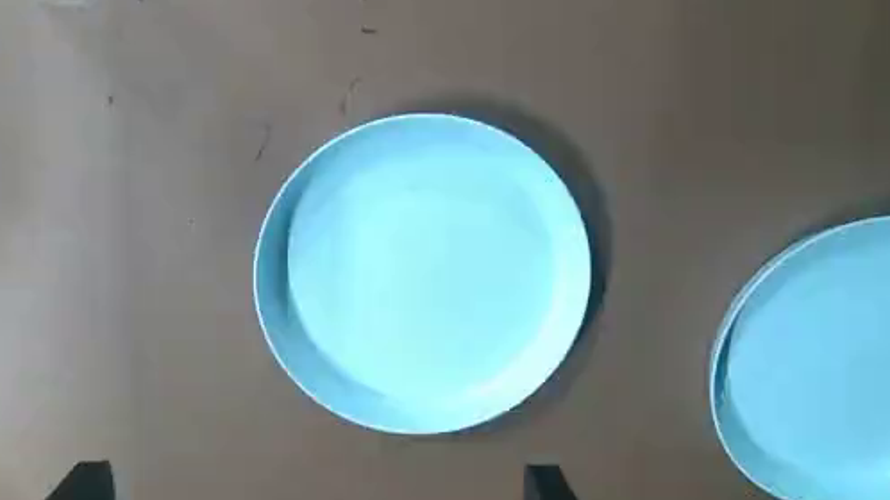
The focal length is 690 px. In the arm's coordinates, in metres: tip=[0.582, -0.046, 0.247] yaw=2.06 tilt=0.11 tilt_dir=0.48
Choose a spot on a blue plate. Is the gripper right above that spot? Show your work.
Blue plate: at (420, 283)
Going straight down, the gripper lands at: (348, 227)
Offset right in the image ≈ 0.041 m
Offset up in the image ≈ -0.033 m
Image right, in the arm's axes = (cos(yaw), sin(yaw)) = (cos(2.06), sin(2.06)) = (-0.470, 0.883)
Image up, in the arm's axes = (-sin(yaw), cos(yaw)) = (-0.883, -0.470)
Move = offset right × image right + offset up × image up = 0.041 × (-0.470, 0.883) + (-0.033) × (-0.883, -0.470) = (0.010, 0.052) m
Goal = tip + move = (0.582, -0.046) + (0.010, 0.052) = (0.592, 0.006) m
Distance to move = √(0.010² + 0.052²) = 0.053 m
Lined up (within 0.02 m)? 0.053 ≥ 0.02, so no
